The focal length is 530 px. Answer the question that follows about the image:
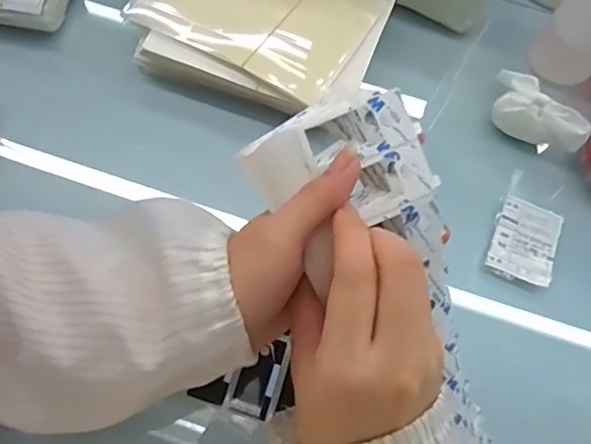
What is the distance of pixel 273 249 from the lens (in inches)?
9.49

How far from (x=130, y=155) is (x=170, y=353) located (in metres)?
0.40

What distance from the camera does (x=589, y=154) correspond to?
501 millimetres

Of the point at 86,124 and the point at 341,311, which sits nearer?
the point at 341,311

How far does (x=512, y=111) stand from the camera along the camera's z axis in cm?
48.1

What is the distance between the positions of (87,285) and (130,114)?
0.35 meters

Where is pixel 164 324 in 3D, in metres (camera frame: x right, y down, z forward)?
(-0.062, 0.047, 0.240)

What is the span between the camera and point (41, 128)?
0.51 m

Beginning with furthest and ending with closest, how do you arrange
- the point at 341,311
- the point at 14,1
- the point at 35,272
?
the point at 14,1, the point at 35,272, the point at 341,311

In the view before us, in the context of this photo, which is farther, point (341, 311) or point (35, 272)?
point (35, 272)

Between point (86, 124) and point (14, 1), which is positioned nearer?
point (14, 1)

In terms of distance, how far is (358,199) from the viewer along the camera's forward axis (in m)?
0.29

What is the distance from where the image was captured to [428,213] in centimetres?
28.6

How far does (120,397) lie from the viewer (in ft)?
0.83

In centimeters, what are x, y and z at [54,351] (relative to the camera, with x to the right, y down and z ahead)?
(-11.9, 6.3, 24.8)

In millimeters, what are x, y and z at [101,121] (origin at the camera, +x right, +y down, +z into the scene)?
(-210, -107, 551)

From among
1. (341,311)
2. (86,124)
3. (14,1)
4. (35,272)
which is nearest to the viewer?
(341,311)

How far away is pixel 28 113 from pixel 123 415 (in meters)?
0.35

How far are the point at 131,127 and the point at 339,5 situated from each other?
0.829ft

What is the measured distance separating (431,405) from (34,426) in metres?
0.21

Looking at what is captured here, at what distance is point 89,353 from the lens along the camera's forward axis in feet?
0.81

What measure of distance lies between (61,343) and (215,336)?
0.08m

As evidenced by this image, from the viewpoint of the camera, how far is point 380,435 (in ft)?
0.76
